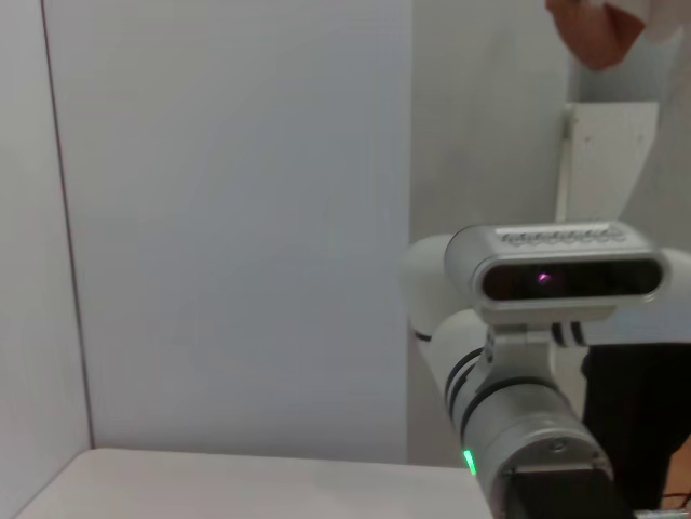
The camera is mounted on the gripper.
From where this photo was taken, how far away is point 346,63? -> I'd say 69.9 cm.
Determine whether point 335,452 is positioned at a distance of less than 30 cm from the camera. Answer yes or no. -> No.
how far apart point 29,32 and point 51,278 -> It comes to 25.5 cm.
